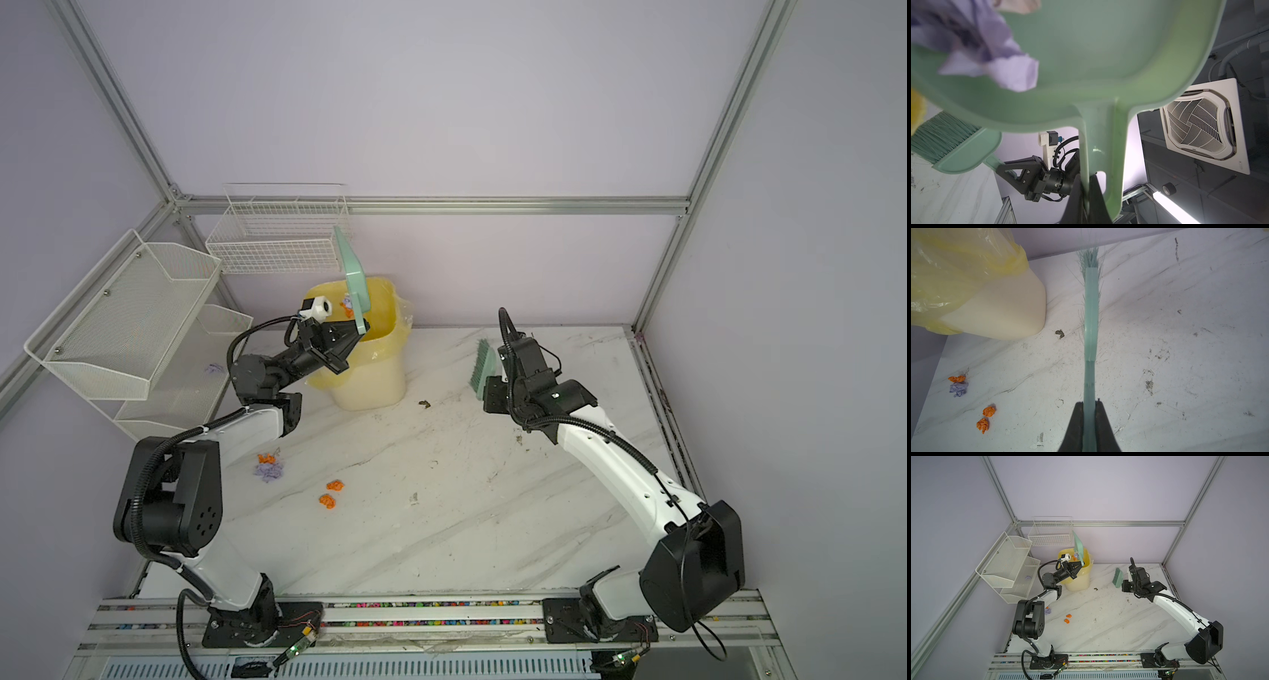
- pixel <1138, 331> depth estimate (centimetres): 30
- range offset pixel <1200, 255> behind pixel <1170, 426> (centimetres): 6
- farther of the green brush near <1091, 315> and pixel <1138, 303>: pixel <1138, 303>
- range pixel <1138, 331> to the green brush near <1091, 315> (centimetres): 24
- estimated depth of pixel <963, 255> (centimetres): 18
